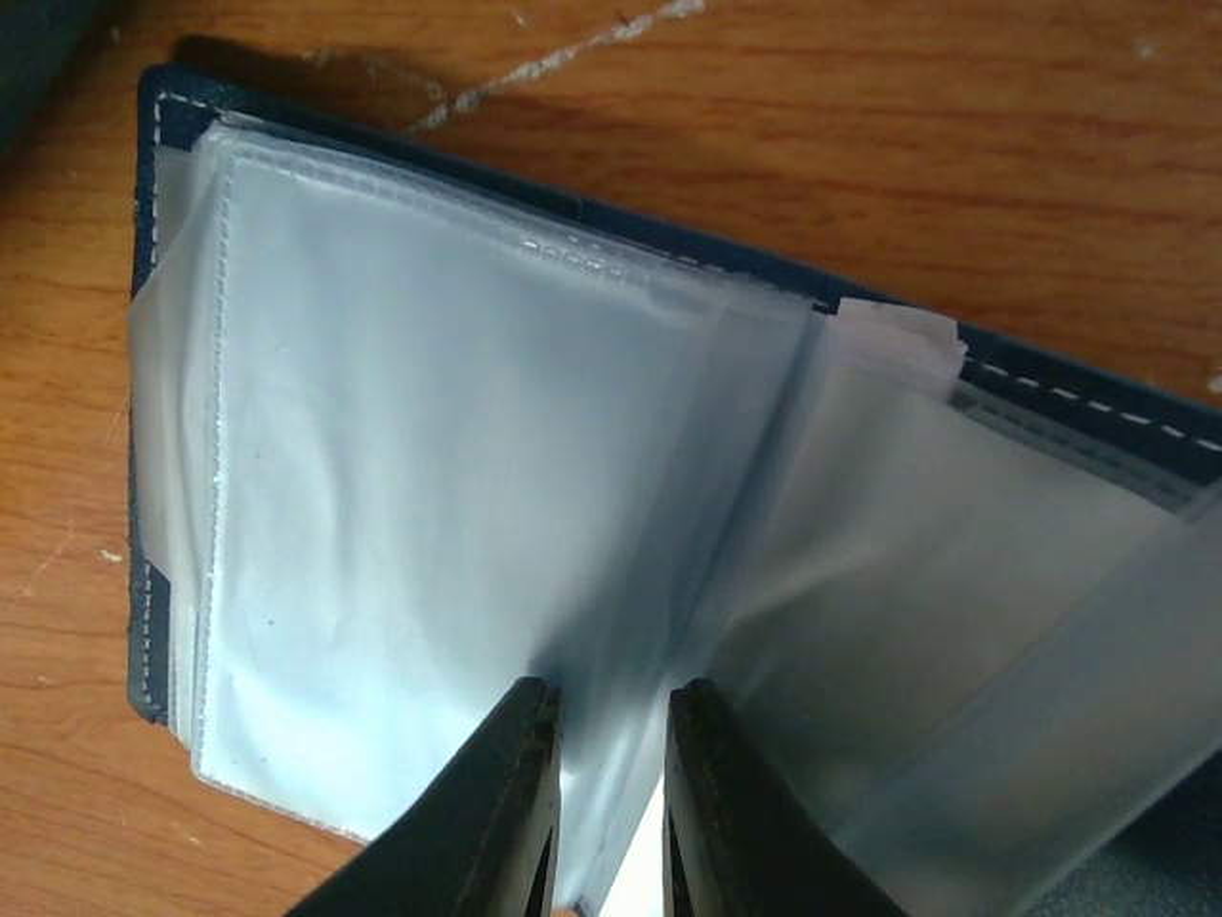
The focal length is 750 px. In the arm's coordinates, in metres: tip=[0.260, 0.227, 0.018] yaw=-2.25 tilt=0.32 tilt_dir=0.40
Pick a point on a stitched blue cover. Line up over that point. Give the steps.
Stitched blue cover: pixel (1169, 430)
Going straight down, the gripper lands at: (621, 709)
Error right in the image ≈ 0.053 m
Error up in the image ≈ 0.041 m
Image right, in the arm's axes = (cos(yaw), sin(yaw)) = (cos(-2.25), sin(-2.25)) = (-0.628, -0.778)
Image up, in the arm's axes = (-sin(yaw), cos(yaw)) = (0.778, -0.628)
Move = error right × image right + error up × image up = 0.053 × (-0.628, -0.778) + 0.041 × (0.778, -0.628) = (-0.001, -0.067) m
New position = tip + move = (0.260, 0.227) + (-0.001, -0.067) = (0.259, 0.160) m
Distance to move = √((-0.001)² + (-0.067)²) = 0.067 m
Lined up already (within 0.02 m)? 0.067 ≥ 0.02, so no
